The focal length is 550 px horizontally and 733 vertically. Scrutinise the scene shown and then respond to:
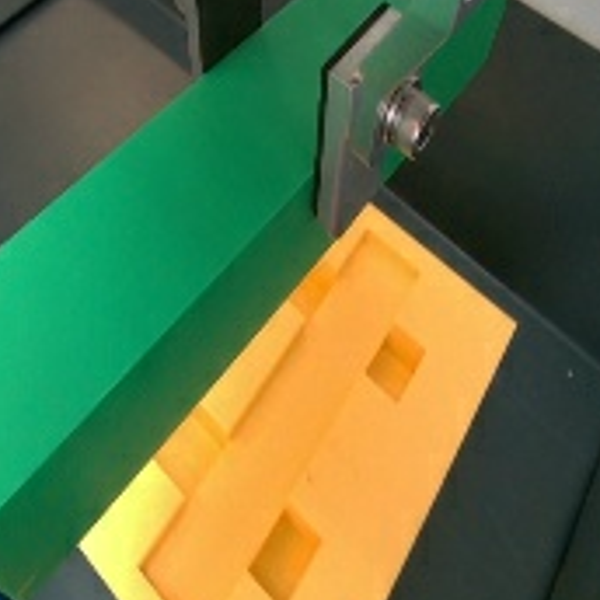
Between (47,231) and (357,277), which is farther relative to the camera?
(357,277)

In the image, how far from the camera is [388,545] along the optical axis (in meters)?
0.280

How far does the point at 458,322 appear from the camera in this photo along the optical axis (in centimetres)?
33.5

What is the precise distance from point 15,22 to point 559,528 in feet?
1.740

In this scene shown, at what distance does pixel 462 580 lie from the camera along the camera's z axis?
33.2 centimetres

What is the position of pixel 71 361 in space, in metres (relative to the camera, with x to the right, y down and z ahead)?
(-0.048, 0.010, 0.112)

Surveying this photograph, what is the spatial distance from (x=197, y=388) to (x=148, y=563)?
0.161m

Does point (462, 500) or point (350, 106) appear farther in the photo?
point (462, 500)

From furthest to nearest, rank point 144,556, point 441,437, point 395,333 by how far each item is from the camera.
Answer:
point 395,333 → point 441,437 → point 144,556

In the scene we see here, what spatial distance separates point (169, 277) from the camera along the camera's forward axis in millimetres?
123

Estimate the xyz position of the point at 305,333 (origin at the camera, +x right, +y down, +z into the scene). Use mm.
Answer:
(3, 15, 334)

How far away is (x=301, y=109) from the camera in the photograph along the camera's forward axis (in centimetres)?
14.8

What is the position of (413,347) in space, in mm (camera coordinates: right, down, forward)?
(66, 20, 332)

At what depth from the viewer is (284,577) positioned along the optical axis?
0.289 metres

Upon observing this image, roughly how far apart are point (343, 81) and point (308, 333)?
8.82 inches

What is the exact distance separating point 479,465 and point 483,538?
34 millimetres

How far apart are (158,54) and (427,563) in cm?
37.6

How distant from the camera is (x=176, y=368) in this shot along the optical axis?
0.129m

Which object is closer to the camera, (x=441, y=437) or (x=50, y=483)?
(x=50, y=483)

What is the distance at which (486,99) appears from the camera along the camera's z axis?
35.7 centimetres

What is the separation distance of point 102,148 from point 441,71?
32.3 cm

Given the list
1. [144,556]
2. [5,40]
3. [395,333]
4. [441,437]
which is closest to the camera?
[144,556]

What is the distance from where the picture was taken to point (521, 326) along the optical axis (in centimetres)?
40.4
